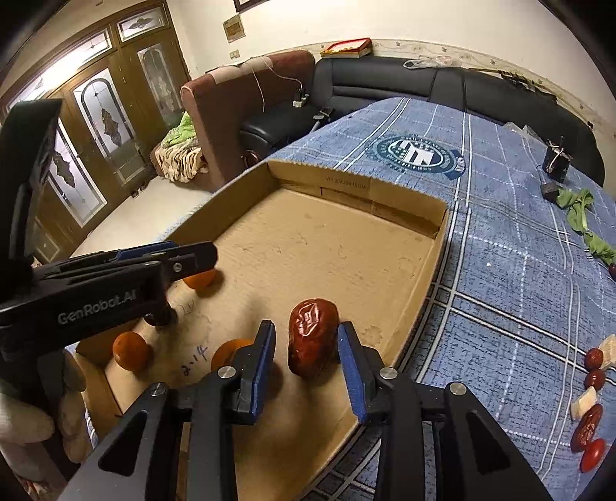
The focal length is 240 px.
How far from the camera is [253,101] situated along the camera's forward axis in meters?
1.172

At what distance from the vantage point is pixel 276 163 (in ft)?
0.810

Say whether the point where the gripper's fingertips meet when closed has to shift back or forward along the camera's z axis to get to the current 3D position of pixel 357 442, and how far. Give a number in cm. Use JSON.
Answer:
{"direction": "back", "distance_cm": 2.2}

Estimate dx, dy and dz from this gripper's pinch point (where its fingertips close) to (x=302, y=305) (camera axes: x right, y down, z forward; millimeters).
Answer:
(-2, -14, 6)

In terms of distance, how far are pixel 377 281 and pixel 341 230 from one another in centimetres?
6.2

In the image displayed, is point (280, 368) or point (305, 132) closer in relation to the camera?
point (280, 368)

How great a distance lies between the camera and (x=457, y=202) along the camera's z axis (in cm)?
21.2

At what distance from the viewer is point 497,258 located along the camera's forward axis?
16.3 cm

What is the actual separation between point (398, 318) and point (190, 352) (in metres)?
0.152

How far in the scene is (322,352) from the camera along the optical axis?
0.405ft

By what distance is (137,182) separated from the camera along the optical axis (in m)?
2.342

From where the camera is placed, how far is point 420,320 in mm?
149

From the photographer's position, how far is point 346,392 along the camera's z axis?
12.4 cm

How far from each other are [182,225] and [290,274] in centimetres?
11.7

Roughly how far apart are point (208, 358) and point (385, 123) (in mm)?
453

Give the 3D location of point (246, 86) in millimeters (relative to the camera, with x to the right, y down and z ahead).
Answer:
(-346, -1060, 1076)

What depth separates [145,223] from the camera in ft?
5.788

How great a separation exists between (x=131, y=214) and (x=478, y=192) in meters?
2.764

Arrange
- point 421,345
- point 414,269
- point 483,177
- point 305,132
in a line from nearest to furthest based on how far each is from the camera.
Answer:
point 421,345 → point 414,269 → point 483,177 → point 305,132

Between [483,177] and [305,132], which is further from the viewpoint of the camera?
[305,132]

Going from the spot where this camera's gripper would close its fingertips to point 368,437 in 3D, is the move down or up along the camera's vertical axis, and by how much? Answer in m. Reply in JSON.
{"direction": "down", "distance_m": 0.064}

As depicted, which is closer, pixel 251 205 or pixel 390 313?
pixel 390 313

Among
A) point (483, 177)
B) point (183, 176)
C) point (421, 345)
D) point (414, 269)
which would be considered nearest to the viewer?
point (421, 345)

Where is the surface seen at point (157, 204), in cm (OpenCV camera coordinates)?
(-142.8, -59.8, 192.7)

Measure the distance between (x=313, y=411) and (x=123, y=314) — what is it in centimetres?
11.2

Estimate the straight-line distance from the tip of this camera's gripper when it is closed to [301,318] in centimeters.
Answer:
0.8

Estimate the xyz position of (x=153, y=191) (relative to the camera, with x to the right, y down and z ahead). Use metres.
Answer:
(-1.688, -0.835, 2.166)
